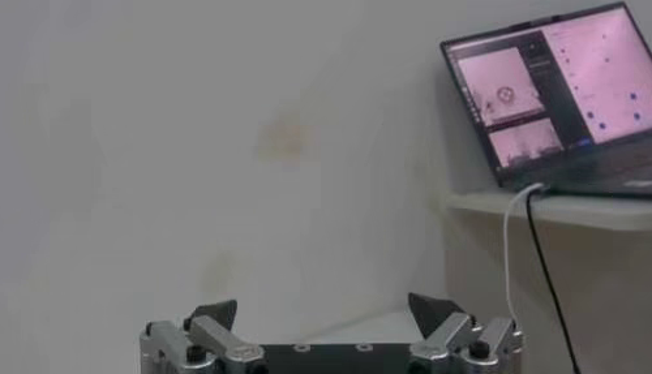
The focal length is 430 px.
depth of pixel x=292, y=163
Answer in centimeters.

~69.2 cm

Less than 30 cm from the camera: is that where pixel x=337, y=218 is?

no

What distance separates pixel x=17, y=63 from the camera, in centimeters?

~59.1 cm

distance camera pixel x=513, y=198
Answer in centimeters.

~61.1 cm

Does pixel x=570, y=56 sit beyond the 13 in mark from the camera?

yes

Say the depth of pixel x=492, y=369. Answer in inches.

~5.7 in

